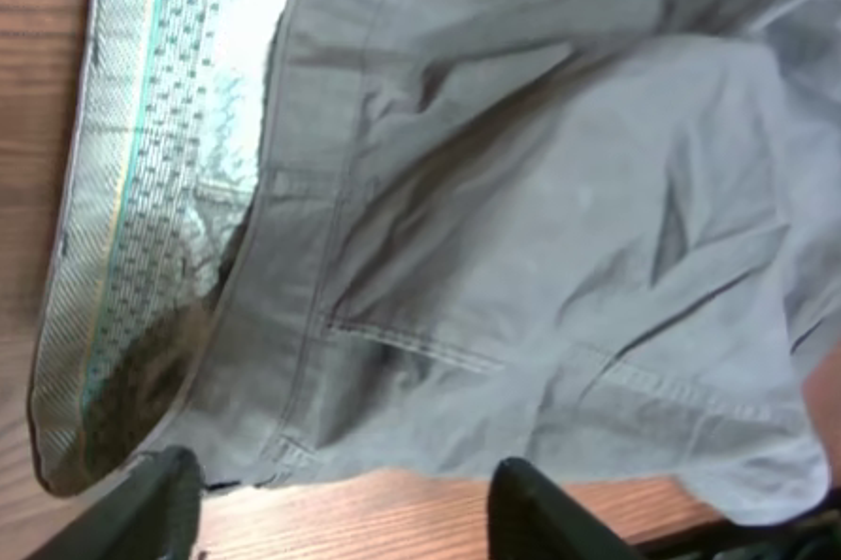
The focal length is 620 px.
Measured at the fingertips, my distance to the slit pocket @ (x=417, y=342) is 167 mm.
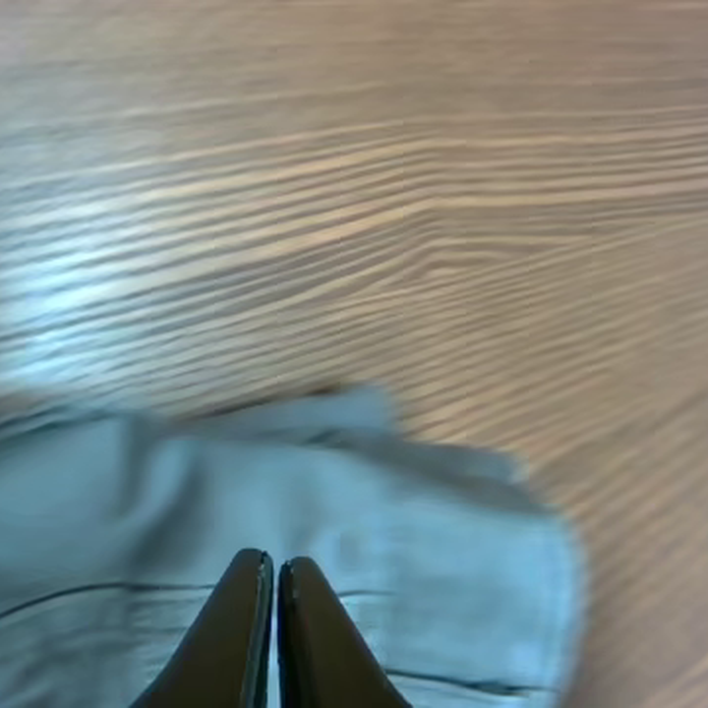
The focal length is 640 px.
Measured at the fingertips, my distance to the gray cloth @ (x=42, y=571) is 87 mm.
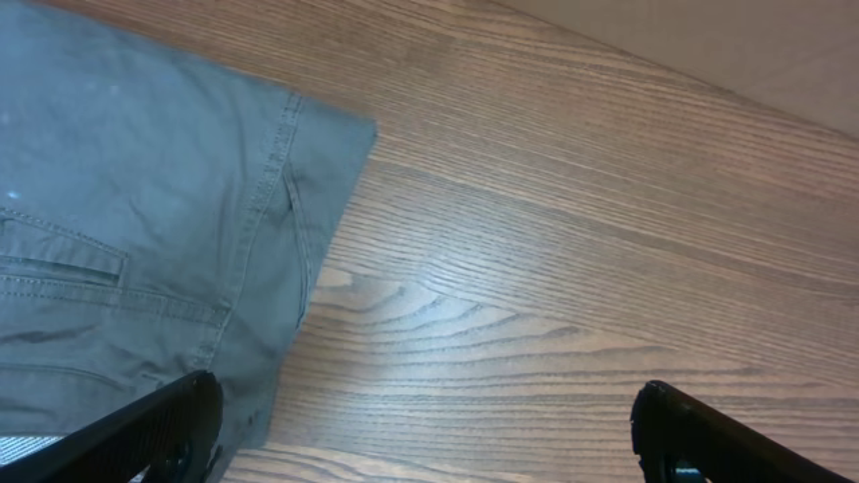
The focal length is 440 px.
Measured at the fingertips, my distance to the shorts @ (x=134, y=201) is 244 mm.
